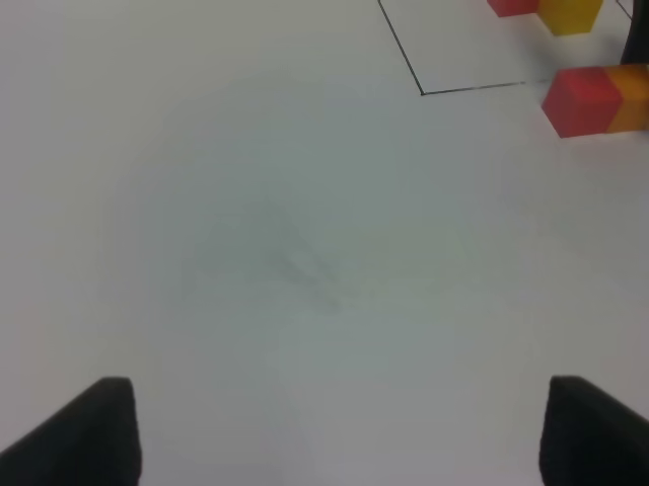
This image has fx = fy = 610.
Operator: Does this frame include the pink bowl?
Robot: Nope
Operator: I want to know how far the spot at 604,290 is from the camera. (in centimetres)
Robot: About 38.4 centimetres
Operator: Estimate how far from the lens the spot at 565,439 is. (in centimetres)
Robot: About 10.7 centimetres
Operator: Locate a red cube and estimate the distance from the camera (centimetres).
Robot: 580,99, 43.6 centimetres
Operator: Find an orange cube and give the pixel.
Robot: 632,96
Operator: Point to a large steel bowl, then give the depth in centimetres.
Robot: Large steel bowl not found
